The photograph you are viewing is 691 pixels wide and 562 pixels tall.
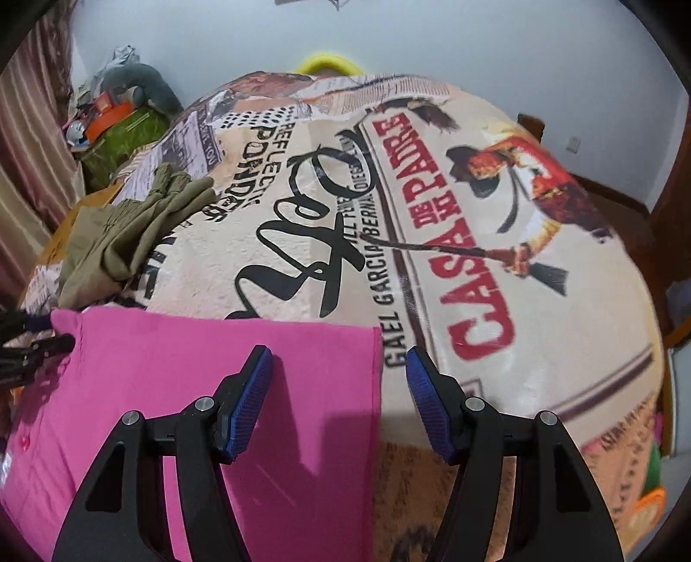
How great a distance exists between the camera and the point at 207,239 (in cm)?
19.2

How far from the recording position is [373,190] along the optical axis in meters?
0.219

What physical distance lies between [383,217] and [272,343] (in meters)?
0.125

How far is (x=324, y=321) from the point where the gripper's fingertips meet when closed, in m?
0.022

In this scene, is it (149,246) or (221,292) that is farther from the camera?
(149,246)

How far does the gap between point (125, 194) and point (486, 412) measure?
22.19 inches

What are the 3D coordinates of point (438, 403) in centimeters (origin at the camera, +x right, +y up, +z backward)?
(3.3, -3.8, -7.7)

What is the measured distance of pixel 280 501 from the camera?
0.301ft

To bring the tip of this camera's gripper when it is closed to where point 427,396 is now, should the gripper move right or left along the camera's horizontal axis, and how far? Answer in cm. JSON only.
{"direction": "right", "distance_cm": 3.2}

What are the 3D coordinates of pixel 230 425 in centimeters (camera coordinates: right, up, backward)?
(-3.3, -4.2, -6.8)

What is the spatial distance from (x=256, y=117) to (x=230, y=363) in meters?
0.357

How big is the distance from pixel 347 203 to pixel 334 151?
0.278ft

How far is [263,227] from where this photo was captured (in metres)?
0.193

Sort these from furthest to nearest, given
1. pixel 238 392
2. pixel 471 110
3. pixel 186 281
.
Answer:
pixel 471 110
pixel 186 281
pixel 238 392

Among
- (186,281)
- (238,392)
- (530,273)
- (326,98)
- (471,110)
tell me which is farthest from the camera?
(326,98)

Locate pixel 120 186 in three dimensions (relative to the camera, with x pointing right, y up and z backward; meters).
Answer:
(-0.589, 0.271, -0.506)

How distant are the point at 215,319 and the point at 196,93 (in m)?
1.519

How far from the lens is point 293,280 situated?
152mm

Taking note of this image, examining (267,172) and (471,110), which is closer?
(471,110)

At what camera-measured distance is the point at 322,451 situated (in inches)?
4.10

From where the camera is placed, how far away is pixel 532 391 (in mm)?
102

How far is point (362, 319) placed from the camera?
0.142 metres

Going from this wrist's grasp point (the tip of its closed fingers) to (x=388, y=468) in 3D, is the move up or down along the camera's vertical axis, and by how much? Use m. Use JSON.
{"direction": "down", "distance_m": 0.051}

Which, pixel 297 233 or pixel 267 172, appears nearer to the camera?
pixel 297 233

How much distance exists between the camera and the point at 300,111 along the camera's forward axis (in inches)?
12.56

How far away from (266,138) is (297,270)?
24.7 cm

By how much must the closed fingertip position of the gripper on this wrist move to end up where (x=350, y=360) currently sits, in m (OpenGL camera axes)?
(0.005, 0.002, 0.007)
